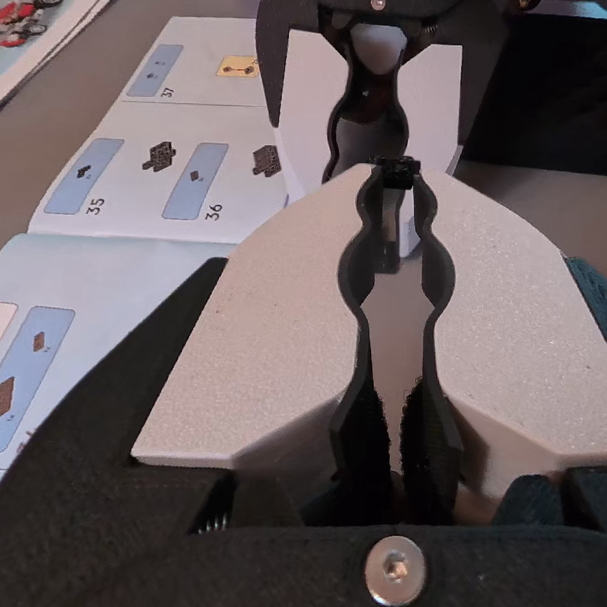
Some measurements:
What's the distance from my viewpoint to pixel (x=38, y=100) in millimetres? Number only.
330

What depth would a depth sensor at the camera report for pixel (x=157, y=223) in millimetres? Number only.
263

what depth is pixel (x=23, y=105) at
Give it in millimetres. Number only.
329

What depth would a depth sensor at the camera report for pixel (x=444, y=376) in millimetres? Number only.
73

